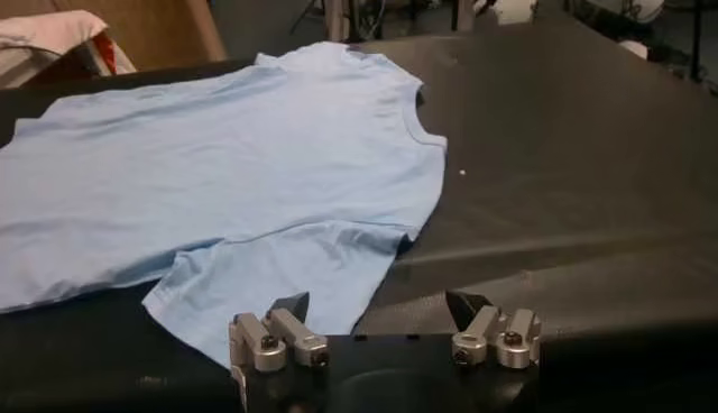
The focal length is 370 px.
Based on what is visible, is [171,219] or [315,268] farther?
[171,219]

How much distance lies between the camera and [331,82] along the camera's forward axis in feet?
1.772

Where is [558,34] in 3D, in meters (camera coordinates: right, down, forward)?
(0.344, -0.309, 0.636)

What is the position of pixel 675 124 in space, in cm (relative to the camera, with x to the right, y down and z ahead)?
(36.0, -10.1, 41.7)

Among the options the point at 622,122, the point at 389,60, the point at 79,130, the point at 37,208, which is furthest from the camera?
the point at 389,60

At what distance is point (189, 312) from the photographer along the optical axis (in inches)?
10.64

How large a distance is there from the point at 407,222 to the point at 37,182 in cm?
40.8

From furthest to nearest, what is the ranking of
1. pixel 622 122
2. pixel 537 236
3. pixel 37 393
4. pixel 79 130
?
pixel 79 130, pixel 622 122, pixel 537 236, pixel 37 393

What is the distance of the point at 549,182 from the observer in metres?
0.357

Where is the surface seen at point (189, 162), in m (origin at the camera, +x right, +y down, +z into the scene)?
(-0.193, -0.056, 0.412)

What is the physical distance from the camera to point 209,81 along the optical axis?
22.33 inches

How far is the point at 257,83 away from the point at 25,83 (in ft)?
1.340

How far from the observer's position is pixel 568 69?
0.537 meters

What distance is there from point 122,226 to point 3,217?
133 mm

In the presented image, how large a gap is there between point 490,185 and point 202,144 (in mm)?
330

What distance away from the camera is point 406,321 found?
0.847ft

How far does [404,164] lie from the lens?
389mm

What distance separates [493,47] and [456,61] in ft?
0.280

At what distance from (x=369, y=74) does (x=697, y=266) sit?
44.2 centimetres

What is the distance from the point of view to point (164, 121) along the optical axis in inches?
19.02

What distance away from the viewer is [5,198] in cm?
38.5

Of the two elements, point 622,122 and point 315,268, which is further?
point 622,122

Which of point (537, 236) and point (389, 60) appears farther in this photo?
point (389, 60)
